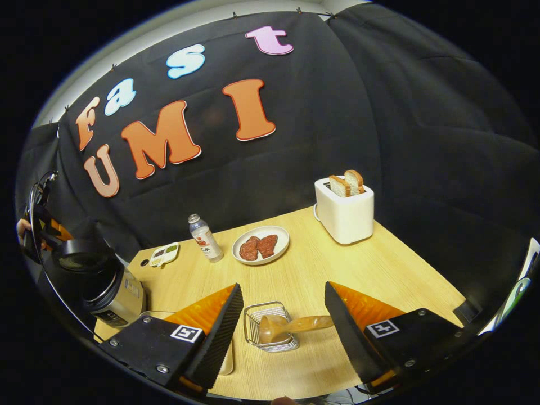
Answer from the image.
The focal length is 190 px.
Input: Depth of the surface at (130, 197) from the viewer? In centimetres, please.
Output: 72.4 centimetres.
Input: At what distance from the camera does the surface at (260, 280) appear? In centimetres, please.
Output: 44.2 centimetres.
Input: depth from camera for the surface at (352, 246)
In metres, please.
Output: 0.468 metres.
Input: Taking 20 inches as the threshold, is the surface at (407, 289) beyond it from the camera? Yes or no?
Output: No.
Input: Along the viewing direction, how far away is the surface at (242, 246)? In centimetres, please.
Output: 61.0 centimetres.
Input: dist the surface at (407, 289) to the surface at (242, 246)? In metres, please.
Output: 0.529 metres.
